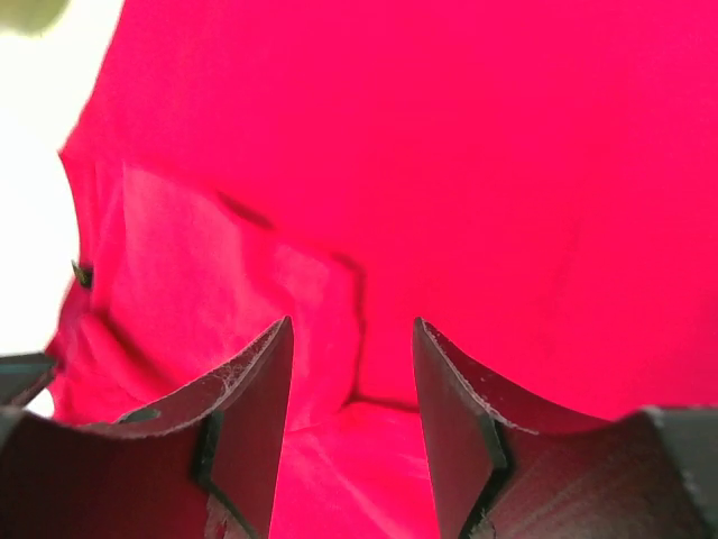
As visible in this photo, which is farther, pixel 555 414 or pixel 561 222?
pixel 561 222

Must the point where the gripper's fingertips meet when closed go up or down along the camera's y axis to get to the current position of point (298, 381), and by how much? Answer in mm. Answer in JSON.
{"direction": "down", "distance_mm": 32}

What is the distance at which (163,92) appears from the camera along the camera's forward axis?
0.248 m

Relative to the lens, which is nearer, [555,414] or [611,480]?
[611,480]

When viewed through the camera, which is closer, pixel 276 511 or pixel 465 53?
pixel 465 53

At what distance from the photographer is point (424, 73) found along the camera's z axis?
0.180 metres

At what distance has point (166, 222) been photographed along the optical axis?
0.814 ft

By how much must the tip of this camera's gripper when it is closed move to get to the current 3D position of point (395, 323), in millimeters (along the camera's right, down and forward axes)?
(19, 3, 43)

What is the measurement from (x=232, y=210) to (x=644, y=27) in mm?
188

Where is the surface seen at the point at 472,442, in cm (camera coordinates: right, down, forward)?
(1.9, 2.9, 7.3)

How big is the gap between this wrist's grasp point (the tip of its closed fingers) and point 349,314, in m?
0.051

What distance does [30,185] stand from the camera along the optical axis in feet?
1.049

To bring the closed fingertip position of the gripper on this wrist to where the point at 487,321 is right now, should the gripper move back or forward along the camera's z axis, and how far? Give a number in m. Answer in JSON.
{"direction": "forward", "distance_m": 0.025}

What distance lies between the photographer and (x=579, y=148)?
156mm

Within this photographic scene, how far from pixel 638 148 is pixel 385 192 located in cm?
9.4

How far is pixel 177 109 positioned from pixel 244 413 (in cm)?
21.2

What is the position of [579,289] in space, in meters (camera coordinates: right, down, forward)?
(0.081, 0.007, 0.159)

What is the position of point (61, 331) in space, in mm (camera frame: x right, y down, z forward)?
(-206, 43, 302)

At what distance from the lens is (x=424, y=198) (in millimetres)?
183

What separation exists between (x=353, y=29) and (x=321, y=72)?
0.91 inches

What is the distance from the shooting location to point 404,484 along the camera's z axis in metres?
0.192

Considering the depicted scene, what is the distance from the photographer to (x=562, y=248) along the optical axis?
0.161 m

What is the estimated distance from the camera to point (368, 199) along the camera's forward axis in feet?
0.639

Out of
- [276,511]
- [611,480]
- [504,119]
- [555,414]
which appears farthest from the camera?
[276,511]

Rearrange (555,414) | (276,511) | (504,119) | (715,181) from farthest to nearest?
1. (276,511)
2. (504,119)
3. (715,181)
4. (555,414)

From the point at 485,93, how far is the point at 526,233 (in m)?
0.057

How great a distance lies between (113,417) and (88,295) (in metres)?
0.081
